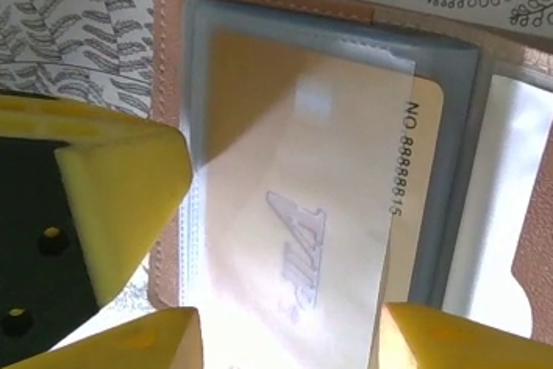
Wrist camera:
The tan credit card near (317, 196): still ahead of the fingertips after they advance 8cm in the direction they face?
no

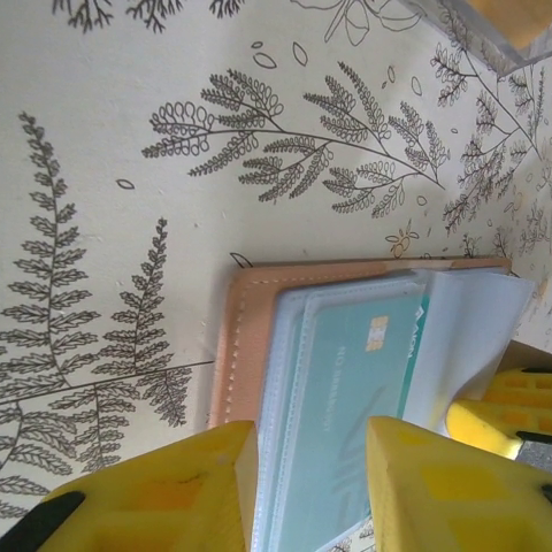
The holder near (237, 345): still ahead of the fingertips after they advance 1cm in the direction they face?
yes

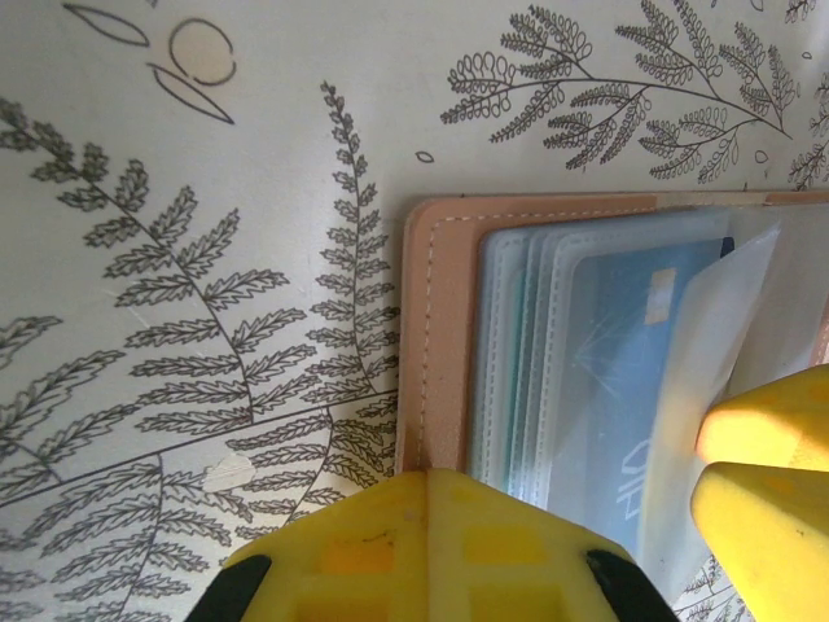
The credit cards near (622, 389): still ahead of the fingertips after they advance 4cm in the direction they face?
no

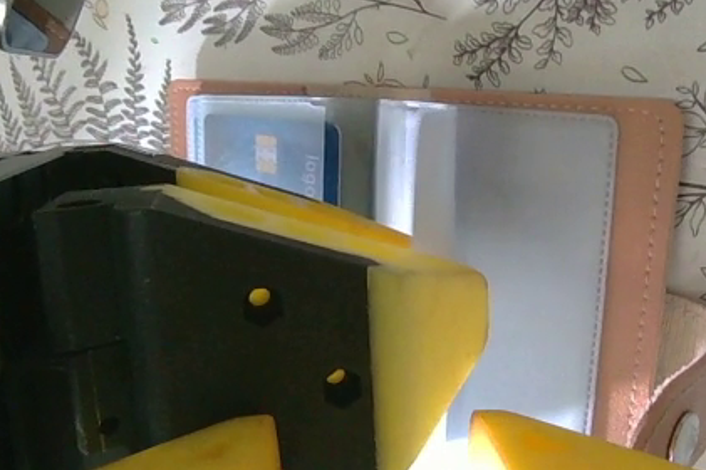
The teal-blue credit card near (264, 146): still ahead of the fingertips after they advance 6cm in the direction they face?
yes

